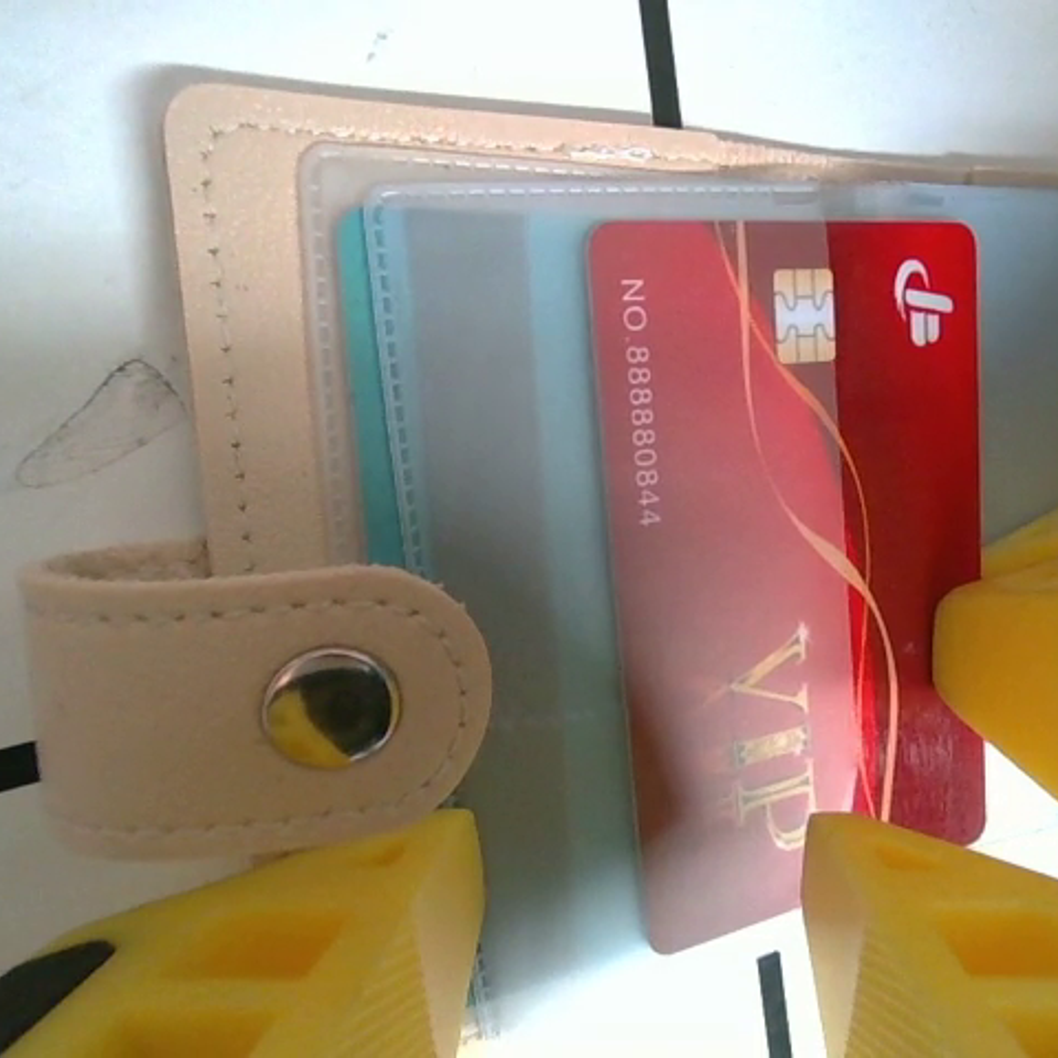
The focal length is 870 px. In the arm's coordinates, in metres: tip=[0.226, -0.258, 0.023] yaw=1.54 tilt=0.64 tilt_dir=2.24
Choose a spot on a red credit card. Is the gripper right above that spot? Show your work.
Red credit card: pixel (810, 574)
Spot straight below the gripper: (613, 830)
Gap right in the image ≈ 0.025 m
Gap up in the image ≈ 0.028 m
Image right, in the arm's axes = (cos(yaw), sin(yaw)) = (cos(1.54), sin(1.54)) = (0.031, 1.000)
Image up, in the arm's axes = (-sin(yaw), cos(yaw)) = (-1.000, 0.031)
Move = gap right × image right + gap up × image up = 0.025 × (0.031, 1.000) + 0.028 × (-1.000, 0.031) = (-0.027, 0.026) m
Target = tip + move = (0.226, -0.258) + (-0.027, 0.026) = (0.199, -0.232) m
Length of the move = √((-0.027)² + 0.026²) = 0.037 m
Lined up (within 0.02 m)? 0.037 ≥ 0.02, so no
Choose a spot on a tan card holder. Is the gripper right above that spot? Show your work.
Tan card holder: pixel (239, 331)
Spot straight below the gripper: (613, 830)
Gap right in the image ≈ -0.038 m
Gap up in the image ≈ 0.054 m
Image right, in the arm's axes = (cos(yaw), sin(yaw)) = (cos(1.54), sin(1.54)) = (0.031, 1.000)
Image up, in the arm's axes = (-sin(yaw), cos(yaw)) = (-1.000, 0.031)
Move = gap right × image right + gap up × image up = -0.038 × (0.031, 1.000) + 0.054 × (-1.000, 0.031) = (-0.055, -0.036) m
Target = tip + move = (0.226, -0.258) + (-0.055, -0.036) = (0.171, -0.294) m
Length of the move = √((-0.055)² + (-0.036)²) = 0.066 m
Lined up (within 0.02 m)? 0.066 ≥ 0.02, so no
